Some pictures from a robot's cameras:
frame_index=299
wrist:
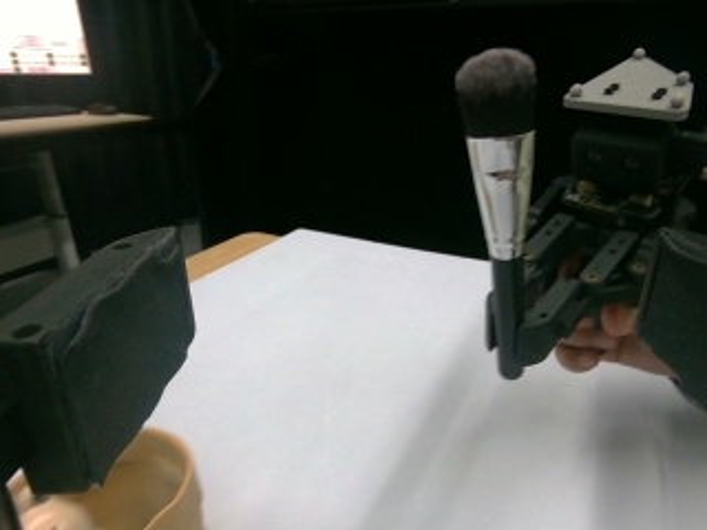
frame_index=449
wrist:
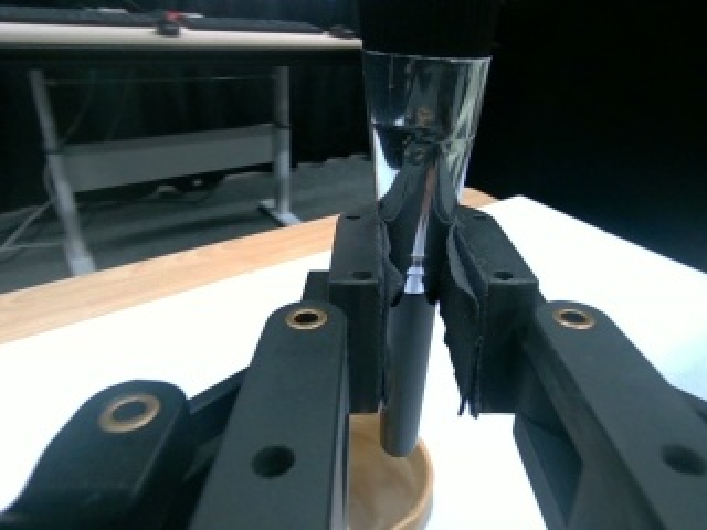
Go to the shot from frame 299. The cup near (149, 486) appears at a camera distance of 23.0 cm.
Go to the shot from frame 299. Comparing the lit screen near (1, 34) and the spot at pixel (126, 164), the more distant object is the spot at pixel (126, 164).
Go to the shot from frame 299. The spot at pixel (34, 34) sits 153.8 cm from the camera.
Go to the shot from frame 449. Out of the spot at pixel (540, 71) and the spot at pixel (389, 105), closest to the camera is the spot at pixel (389, 105).
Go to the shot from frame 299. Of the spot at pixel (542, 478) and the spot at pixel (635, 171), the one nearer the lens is the spot at pixel (635, 171).
